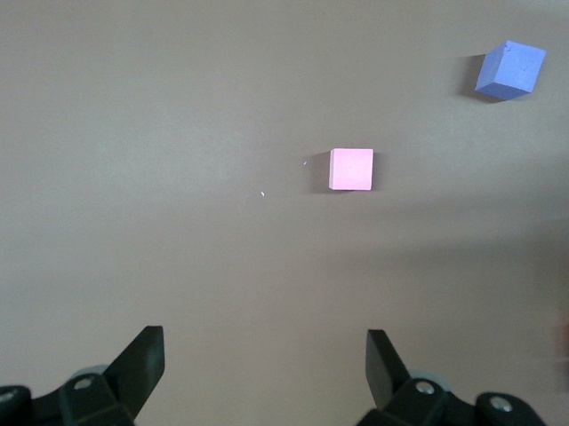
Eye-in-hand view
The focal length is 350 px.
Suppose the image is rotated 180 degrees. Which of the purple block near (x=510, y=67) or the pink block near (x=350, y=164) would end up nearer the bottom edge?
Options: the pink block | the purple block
the purple block
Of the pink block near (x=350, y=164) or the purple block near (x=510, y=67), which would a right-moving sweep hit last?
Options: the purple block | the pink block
the purple block
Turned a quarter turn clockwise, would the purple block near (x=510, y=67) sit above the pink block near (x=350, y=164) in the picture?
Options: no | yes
no
